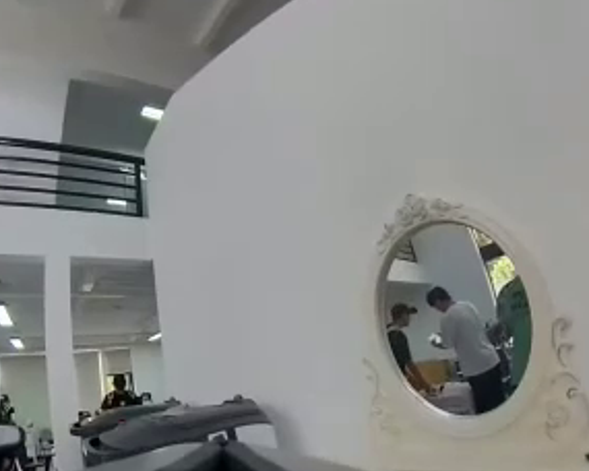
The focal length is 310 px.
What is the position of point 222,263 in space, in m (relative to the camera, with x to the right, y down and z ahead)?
(-0.415, 0.157, 1.774)

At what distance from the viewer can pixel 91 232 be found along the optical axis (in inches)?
97.62

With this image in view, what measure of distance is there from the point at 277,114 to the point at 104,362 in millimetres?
5127

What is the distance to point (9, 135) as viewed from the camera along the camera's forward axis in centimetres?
255.8

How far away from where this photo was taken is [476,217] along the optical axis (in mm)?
845

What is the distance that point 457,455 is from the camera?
0.73m

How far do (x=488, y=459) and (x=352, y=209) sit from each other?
0.89m

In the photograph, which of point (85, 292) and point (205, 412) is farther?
point (85, 292)

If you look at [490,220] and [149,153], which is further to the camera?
[149,153]

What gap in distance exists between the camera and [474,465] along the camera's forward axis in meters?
0.67

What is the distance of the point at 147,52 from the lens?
4.21 m

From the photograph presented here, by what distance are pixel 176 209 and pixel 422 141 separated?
1.91 metres

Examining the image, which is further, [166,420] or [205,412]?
[205,412]

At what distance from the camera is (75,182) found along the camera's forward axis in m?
2.79

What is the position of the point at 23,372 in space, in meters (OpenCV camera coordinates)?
(-4.620, 2.260, 3.758)

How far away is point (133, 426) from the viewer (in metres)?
0.87

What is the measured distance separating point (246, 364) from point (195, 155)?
59.55 inches
